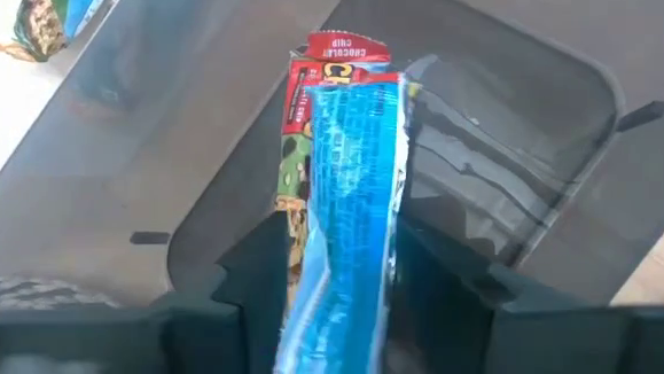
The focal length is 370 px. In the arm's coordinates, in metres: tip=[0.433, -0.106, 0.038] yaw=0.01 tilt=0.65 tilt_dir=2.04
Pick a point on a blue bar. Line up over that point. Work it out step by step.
Blue bar: at (343, 179)
Going straight down, the gripper lands at: (349, 233)
Error right in the picture: about 0.001 m
Error up in the picture: about 0.015 m
Picture right, in the arm's axes = (cos(yaw), sin(yaw)) = (cos(0.01), sin(0.01)) = (1.000, 0.010)
Picture up, in the arm's axes = (-sin(yaw), cos(yaw)) = (-0.010, 1.000)
Move = error right * picture right + error up * picture up = 0.001 * (1.000, 0.010) + 0.015 * (-0.010, 1.000) = (0.001, 0.015) m
Goal = tip + move = (0.433, -0.106) + (0.001, 0.015) = (0.434, -0.091) m
Distance to move = sqrt(0.001^2 + 0.015^2) = 0.015 m
Lined up already (within 0.02 m)? 0.015 < 0.02, so yes
